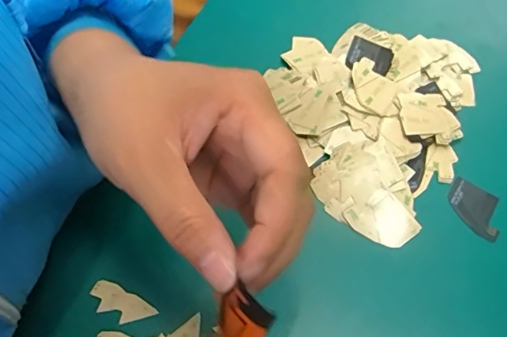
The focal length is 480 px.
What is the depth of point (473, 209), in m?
0.304
